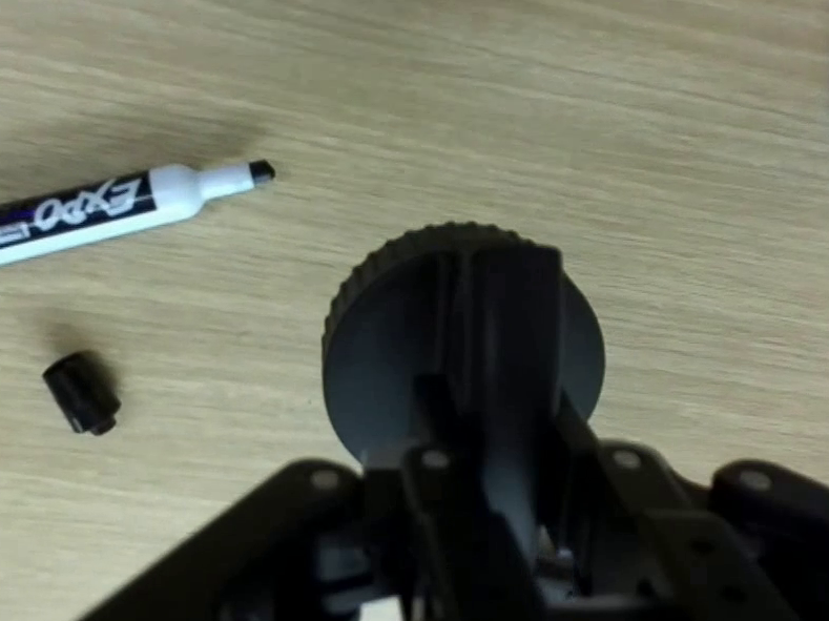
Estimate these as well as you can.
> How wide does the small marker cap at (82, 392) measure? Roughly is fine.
23mm
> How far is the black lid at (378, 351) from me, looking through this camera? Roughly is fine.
168mm
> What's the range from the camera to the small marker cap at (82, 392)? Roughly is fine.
267mm
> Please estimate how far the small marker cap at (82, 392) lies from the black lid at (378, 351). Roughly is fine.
140mm
